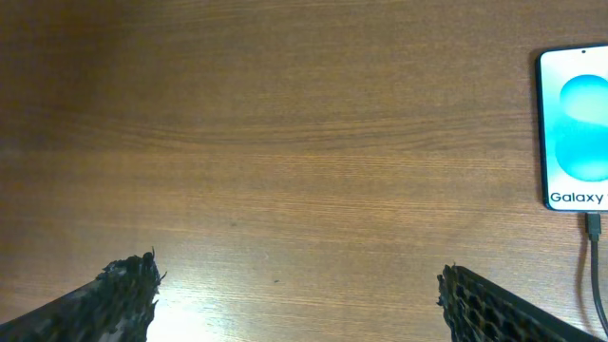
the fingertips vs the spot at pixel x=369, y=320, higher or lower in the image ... higher
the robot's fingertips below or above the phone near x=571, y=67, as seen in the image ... below
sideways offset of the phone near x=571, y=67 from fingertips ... 26.2 cm right
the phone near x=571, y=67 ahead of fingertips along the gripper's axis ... 24.3 cm
